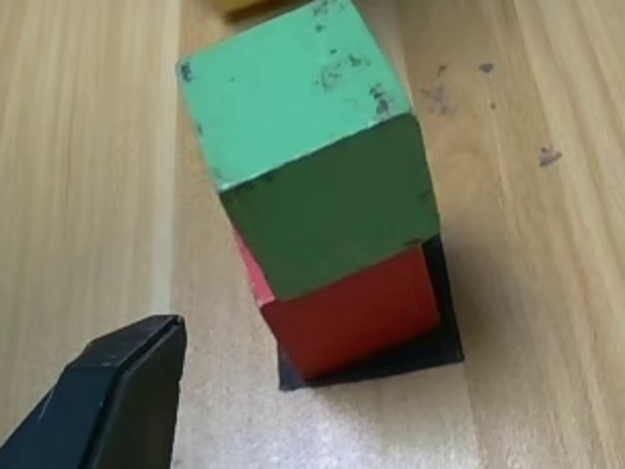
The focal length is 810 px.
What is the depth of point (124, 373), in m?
0.101
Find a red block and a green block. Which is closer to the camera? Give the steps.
Red block: at (379, 307), depth ≈ 19.7 cm
Green block: at (307, 126), depth ≈ 15.4 cm
Comparison: 15.4 < 19.7
Closer: green block
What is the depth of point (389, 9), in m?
0.283
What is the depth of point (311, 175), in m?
0.155
